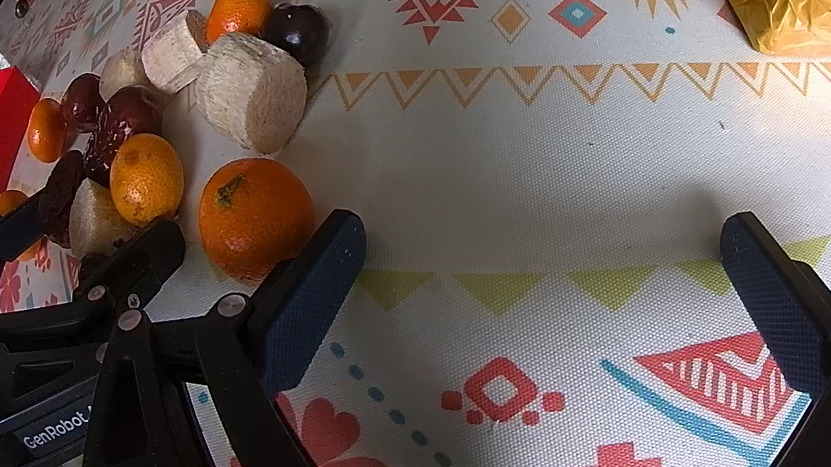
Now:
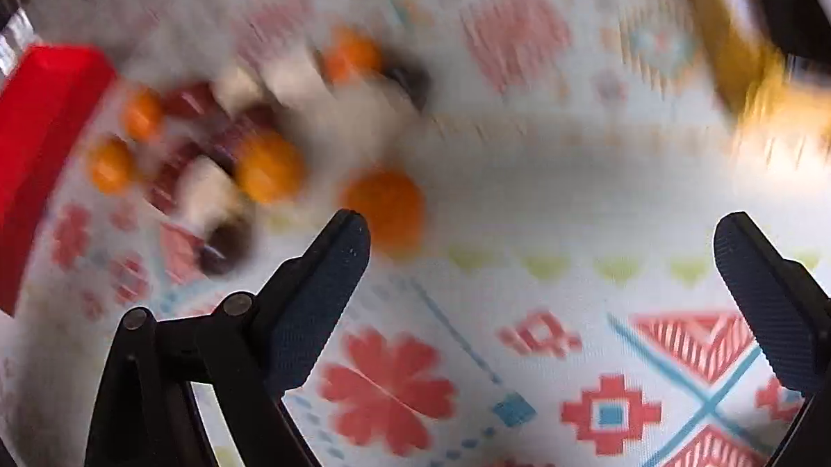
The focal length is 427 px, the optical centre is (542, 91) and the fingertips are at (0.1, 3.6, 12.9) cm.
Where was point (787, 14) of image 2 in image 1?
out of view
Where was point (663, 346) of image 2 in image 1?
[688, 392]
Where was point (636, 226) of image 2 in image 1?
[632, 214]
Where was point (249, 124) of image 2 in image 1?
[118, 121]
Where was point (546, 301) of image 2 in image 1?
[505, 344]
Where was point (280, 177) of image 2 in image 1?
[149, 183]
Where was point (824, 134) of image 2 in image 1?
out of view
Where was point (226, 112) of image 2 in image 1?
[102, 110]
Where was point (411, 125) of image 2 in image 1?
[296, 91]
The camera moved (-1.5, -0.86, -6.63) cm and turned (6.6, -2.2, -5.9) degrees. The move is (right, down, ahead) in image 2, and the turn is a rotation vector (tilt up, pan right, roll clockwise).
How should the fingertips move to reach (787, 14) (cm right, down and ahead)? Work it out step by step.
Match in image 1: out of view, so can't triangulate
Depth ~ 27.4 cm
Right of the camera ~ 18.1 cm
Down from the camera ~ -5.7 cm
From the fingertips = (right, down, depth) - fingertips = (18.1, -5.7, 27.4) - (0.1, 3.6, 12.9) = (18.0, -9.3, 14.5) cm
Between the fingers? no
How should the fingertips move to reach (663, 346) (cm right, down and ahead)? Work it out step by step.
Match in image 1: (688, 392)
Lens distortion: too large to triangulate
Depth ~ 14.2 cm
Right of the camera ~ 4.8 cm
Down from the camera ~ 10.0 cm
From the fingertips = (right, down, depth) - fingertips = (4.8, 10.0, 14.2) - (0.1, 3.6, 12.9) = (4.7, 6.4, 1.3) cm
Between the fingers? no
